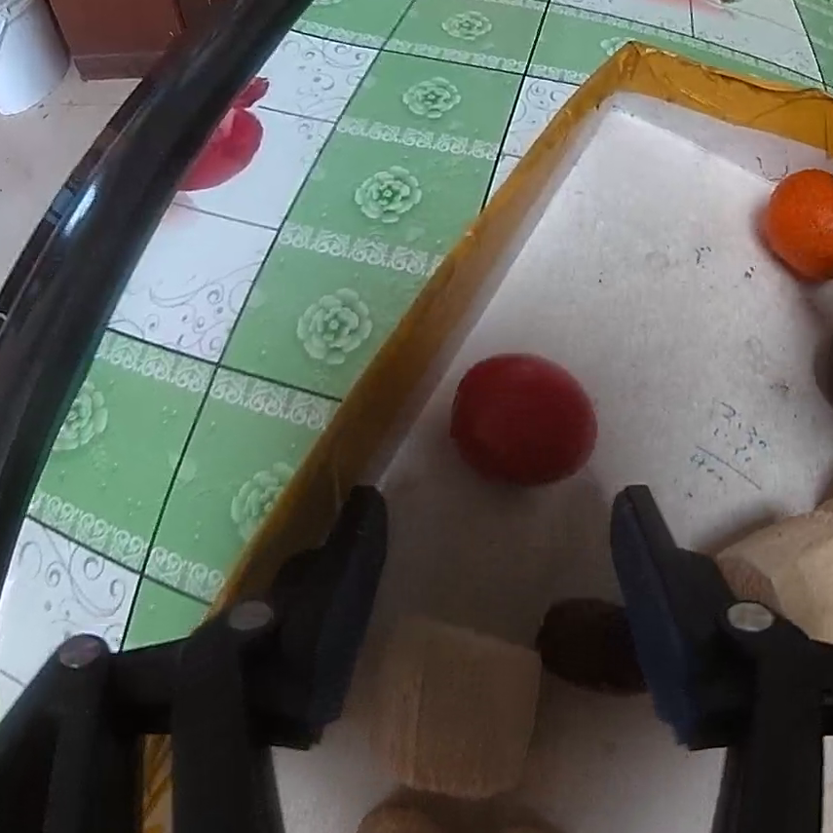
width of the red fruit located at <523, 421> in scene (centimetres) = 3.2
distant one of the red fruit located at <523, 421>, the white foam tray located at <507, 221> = white foam tray
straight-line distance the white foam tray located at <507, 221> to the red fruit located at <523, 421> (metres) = 0.052
